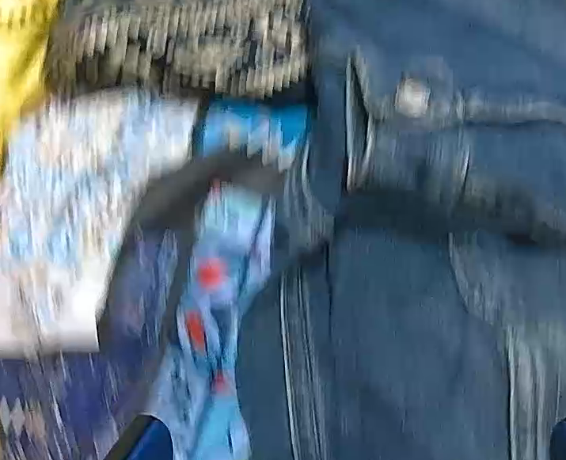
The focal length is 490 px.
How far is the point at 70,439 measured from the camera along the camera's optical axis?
0.187 meters

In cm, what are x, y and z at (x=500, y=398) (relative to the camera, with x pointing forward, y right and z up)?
(14.4, 7.2, -5.6)

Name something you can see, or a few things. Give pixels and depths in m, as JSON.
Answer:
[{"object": "large blue denim garment", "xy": [518, 220], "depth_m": 0.196}, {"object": "metal button", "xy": [412, 94], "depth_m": 0.230}, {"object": "patterned knit", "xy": [193, 5], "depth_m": 0.290}]

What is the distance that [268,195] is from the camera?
252mm

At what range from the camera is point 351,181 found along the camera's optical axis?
0.200m

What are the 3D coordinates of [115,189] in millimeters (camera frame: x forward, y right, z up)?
(248, -89, 23)

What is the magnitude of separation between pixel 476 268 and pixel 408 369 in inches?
2.08

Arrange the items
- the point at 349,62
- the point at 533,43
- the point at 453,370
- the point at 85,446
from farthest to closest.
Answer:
the point at 533,43 → the point at 349,62 → the point at 85,446 → the point at 453,370

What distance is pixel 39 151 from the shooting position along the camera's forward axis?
0.838ft

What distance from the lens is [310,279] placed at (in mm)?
198

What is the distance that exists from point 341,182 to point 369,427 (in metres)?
0.103

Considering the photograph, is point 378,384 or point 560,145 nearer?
point 378,384

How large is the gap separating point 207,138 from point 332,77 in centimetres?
7.8

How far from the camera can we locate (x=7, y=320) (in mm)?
231

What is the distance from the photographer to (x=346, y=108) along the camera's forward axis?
0.768 feet

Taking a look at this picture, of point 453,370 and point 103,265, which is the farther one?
point 103,265

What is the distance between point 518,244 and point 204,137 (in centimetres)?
17.7

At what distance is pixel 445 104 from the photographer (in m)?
0.228
